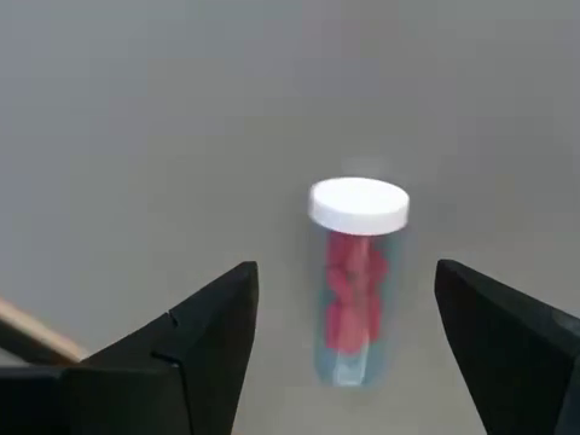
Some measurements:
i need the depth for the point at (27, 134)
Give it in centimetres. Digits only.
14.7
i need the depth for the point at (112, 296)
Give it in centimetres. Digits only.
16.6
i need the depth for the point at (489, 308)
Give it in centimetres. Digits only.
8.0
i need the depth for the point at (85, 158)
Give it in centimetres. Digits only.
14.4
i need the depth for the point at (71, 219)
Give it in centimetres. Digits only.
15.7
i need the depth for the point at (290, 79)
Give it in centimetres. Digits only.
11.0
